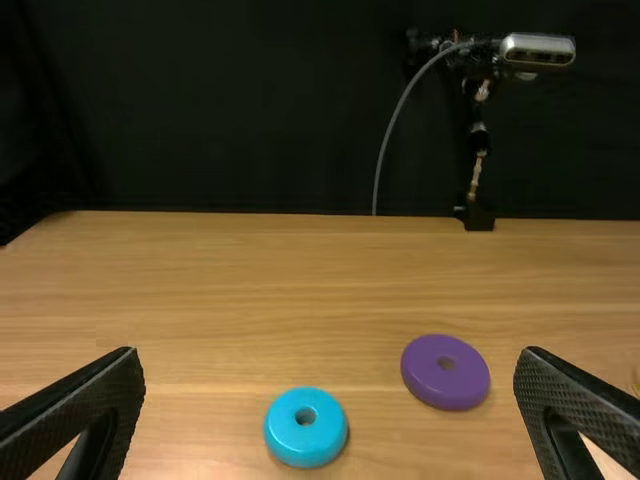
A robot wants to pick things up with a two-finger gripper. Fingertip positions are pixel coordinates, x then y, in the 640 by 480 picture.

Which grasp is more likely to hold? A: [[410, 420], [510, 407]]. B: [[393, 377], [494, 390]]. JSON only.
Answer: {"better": "B", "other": "slips"}

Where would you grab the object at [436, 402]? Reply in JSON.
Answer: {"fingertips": [[394, 359], [495, 393]]}

